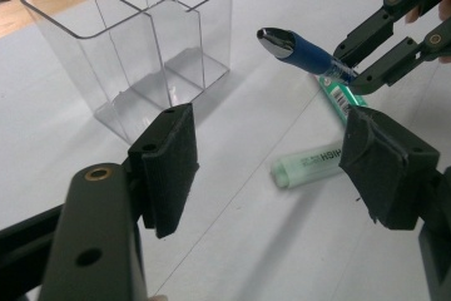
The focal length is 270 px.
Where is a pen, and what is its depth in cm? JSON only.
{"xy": [328, 67], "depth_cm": 13.0}
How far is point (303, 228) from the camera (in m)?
0.196
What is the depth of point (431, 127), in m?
0.263
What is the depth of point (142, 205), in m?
0.081
